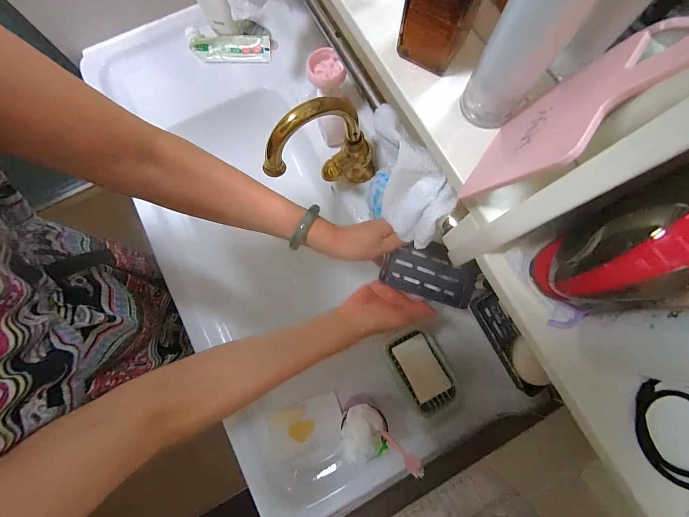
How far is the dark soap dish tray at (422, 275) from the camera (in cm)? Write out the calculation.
Endpoints: (384, 257), (474, 289)
Physical size ≈ 13.7 cm
Size in the image = √((474 - 384)² + (289 - 257)²) = 96 px
Focal length ≈ 300 px
Depth = focal length · physical size / size in the image = 300 · 13.7 / 96 = 42.8 cm
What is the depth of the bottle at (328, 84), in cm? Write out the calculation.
Endpoints: (318, 48), (340, 146)
Physical size ≈ 18.4 cm
Size in the image = √((340 - 318)² + (146 - 48)²) = 100 px
Depth = focal length · physical size / size in the image = 300 · 18.4 / 100 = 55.2 cm
